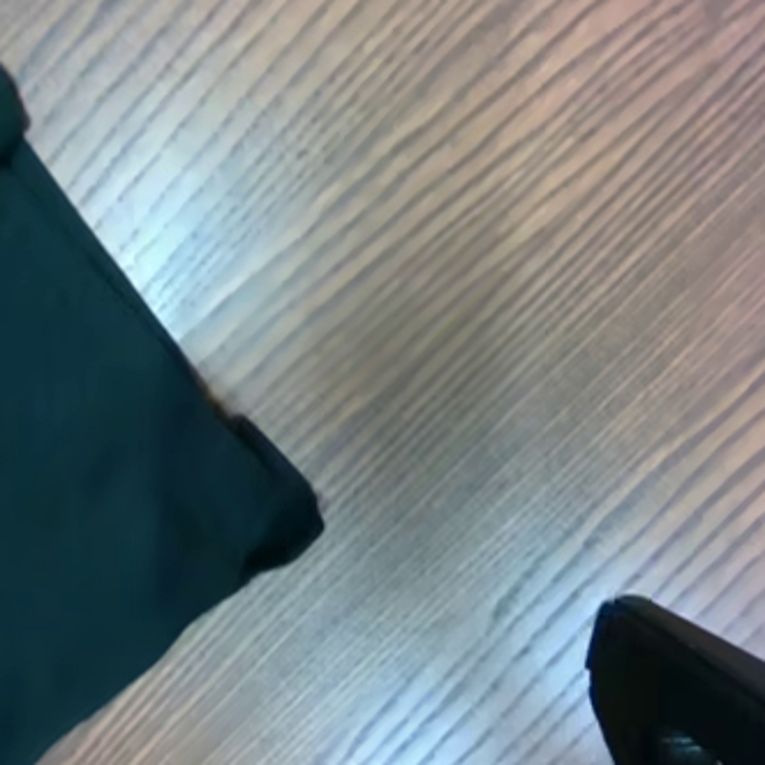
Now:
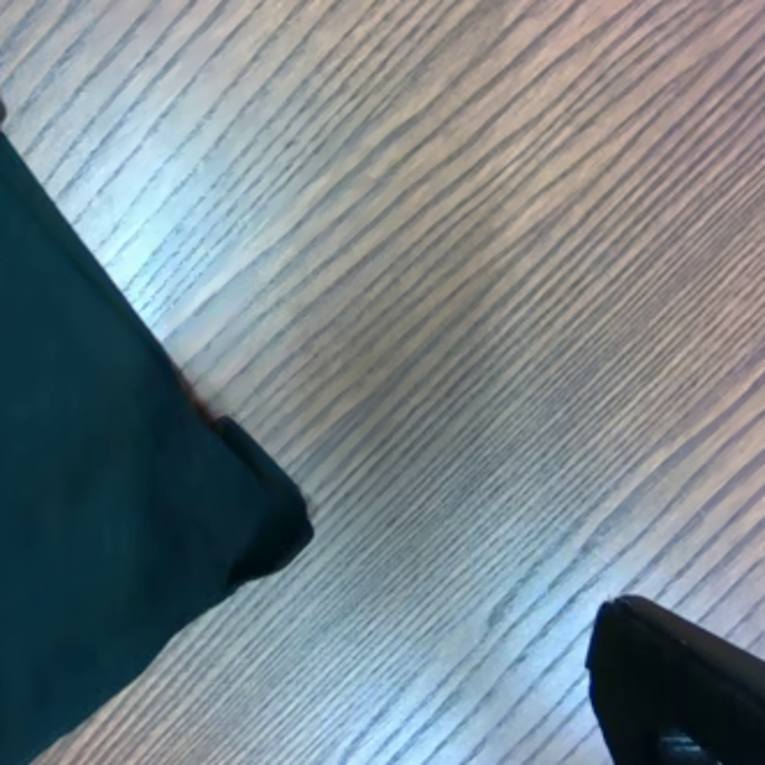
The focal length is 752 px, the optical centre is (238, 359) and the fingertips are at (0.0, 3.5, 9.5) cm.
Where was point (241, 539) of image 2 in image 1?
[254, 533]
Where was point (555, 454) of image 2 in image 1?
[558, 452]
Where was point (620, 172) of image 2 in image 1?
[621, 180]
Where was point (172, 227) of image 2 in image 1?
[189, 232]
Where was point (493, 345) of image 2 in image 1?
[498, 346]
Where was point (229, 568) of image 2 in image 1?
[242, 561]
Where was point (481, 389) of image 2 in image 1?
[487, 389]
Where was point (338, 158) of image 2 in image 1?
[348, 166]
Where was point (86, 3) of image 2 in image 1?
[108, 17]
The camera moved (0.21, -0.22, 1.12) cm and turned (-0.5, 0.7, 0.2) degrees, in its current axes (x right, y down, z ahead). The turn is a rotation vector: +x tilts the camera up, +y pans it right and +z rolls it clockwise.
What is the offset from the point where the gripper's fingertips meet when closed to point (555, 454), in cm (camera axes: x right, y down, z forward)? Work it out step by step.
Match in image 1: (558, 452)
Lens distortion: small, but the shift is too small to rely on once the turn is undone
Depth ≈ 28.4 cm
Right of the camera = (x - centre x) × depth / focal length = (555 - 238) × 28.4 / 752 = 12.0 cm
Down from the camera = (y - centre y) × depth / focal length = (454 - 359) × 28.4 / 752 = 3.6 cm
From the fingertips = (right, down, depth) - fingertips = (12.0, 3.6, 28.4) - (0.0, 3.5, 9.5) = (12.0, 0.1, 18.9) cm
Would closing now pinch that exact spot? no
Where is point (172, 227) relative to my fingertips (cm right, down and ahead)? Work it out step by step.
Match in image 1: (189, 232)
Lens distortion: small
Without the rotation = (189, 232) rotated by (0.5, -0.7, -0.2) degrees = (179, 225)
Shift in x = 179 - 172 = 7 px, too small to triangulate
Depth ≈ 28.1 cm
Right of the camera = (x - centre x) × depth / focal length = (172 - 238) × 28.1 / 752 = -2.5 cm
Down from the camera = (y - centre y) × depth / focal length = (227 - 359) × 28.1 / 752 = -4.9 cm
From the fingertips = (right, down, depth) - fingertips = (-2.5, -4.9, 28.1) - (0.0, 3.5, 9.5) = (-2.5, -8.4, 18.6) cm
Would closing now pinch that exact spot? no
